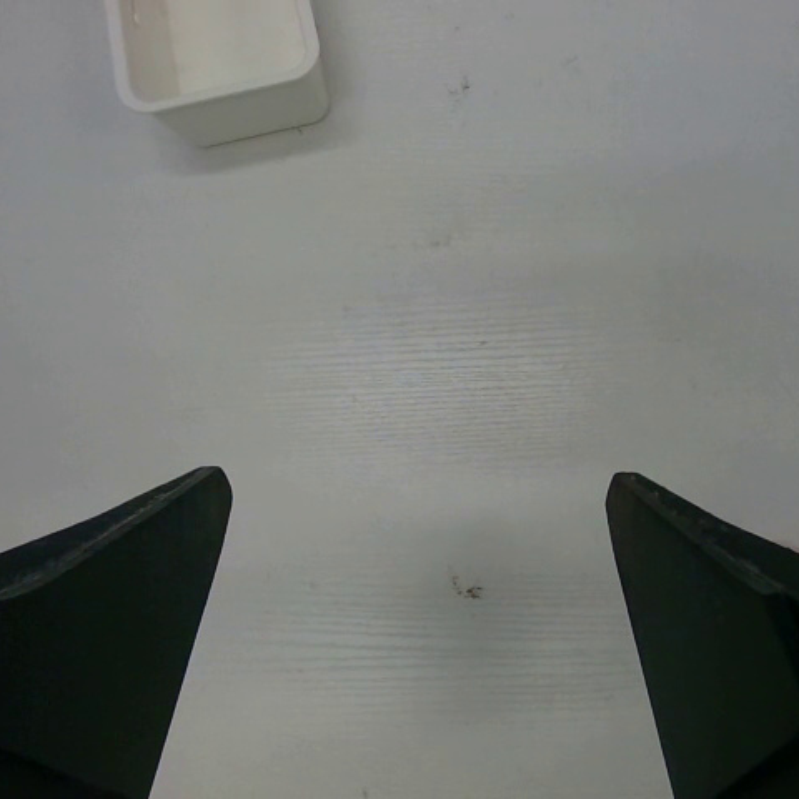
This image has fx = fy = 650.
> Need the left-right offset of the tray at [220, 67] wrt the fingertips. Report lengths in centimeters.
Left by 12.3 cm
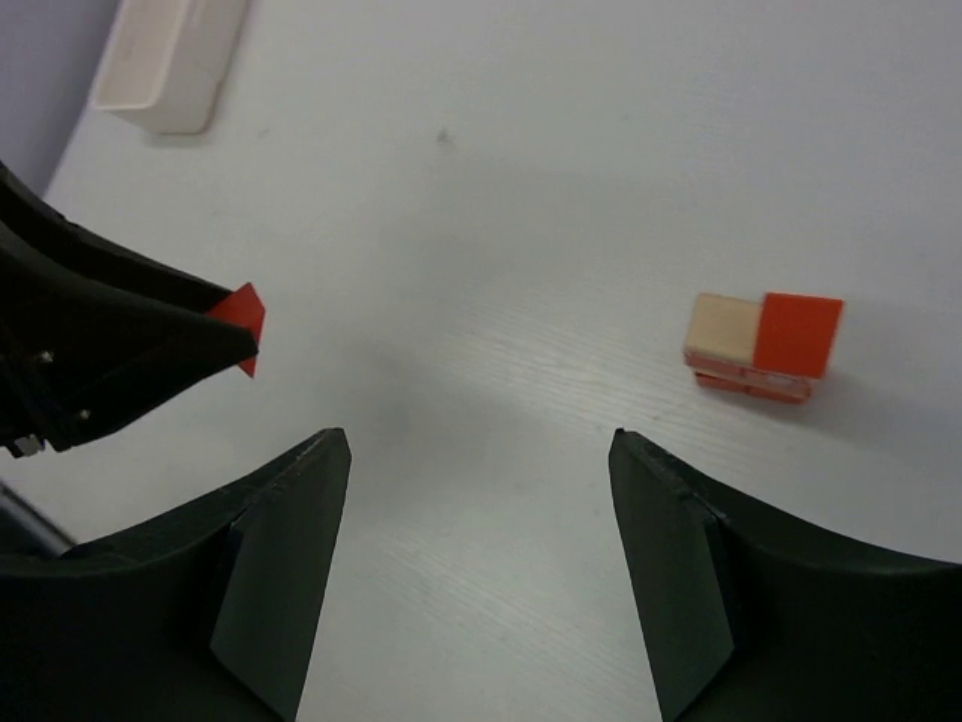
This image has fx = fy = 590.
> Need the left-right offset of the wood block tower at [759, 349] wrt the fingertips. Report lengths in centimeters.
Right by 12.4 cm
